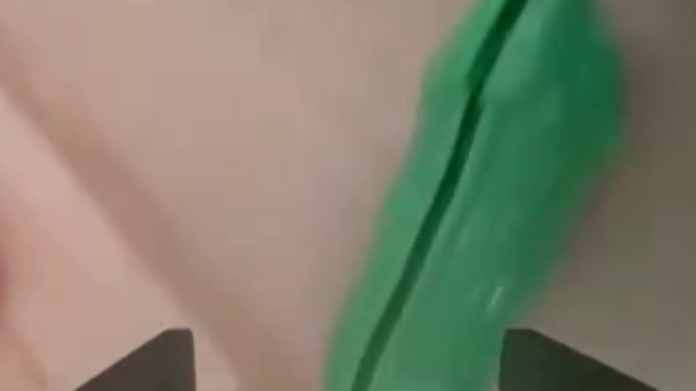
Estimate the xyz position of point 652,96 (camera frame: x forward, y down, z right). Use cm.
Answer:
(13.6, -1.8, 5.5)

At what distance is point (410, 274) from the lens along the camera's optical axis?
0.123 meters

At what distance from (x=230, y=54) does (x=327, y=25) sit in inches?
0.94

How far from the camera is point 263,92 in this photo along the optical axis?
0.160 m

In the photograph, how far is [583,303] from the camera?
14.3 cm

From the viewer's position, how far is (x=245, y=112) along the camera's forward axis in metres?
0.162

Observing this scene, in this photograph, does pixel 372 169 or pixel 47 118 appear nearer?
pixel 372 169

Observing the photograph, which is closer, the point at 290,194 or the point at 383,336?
the point at 383,336

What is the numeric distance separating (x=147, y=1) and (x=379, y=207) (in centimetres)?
7.3

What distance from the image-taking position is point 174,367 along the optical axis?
0.087 m

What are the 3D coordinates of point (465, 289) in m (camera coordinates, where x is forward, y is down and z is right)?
(0.125, 0.016, 0.020)

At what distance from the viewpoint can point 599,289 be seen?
14.2 cm

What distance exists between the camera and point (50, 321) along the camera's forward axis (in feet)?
0.611

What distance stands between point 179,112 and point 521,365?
103 millimetres

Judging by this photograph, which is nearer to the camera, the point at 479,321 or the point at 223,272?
the point at 479,321

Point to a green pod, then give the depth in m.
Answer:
(474, 203), 0.120 m

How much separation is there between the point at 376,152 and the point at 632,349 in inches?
2.49

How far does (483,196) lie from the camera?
0.394ft
